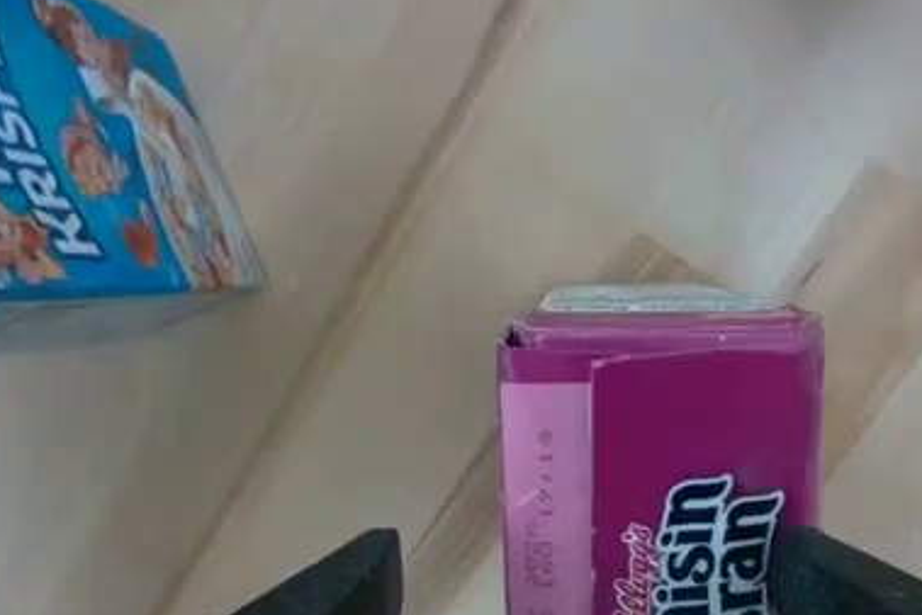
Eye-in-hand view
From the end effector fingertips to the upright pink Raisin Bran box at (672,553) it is 0.5 in.
